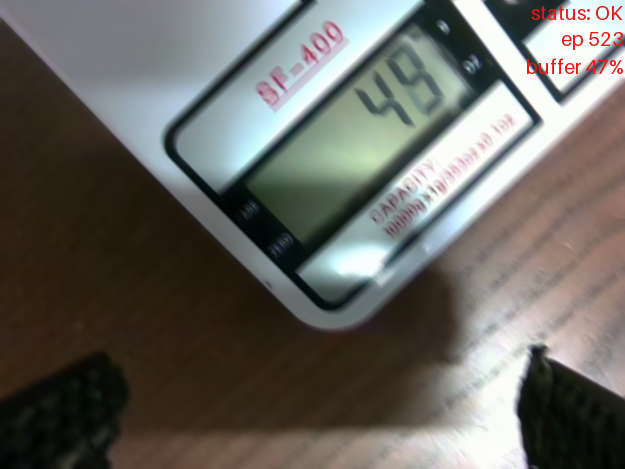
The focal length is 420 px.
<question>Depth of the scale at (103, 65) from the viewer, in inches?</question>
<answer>The scale at (103, 65) lies at roughly 3.5 in from the camera.</answer>
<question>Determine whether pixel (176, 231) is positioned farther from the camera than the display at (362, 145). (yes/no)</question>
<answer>Yes</answer>
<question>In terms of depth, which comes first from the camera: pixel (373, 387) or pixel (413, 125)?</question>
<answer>Out of pixel (373, 387) and pixel (413, 125), closest to the camera is pixel (413, 125).</answer>
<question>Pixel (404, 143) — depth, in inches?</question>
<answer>From where the picture was taken, pixel (404, 143) is about 3.8 in away.</answer>
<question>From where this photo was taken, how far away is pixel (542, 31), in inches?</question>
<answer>Looking through the camera, pixel (542, 31) is about 3.7 in away.</answer>
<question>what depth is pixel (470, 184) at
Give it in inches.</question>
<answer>The estimated depth of pixel (470, 184) from the camera is 3.9 in.</answer>
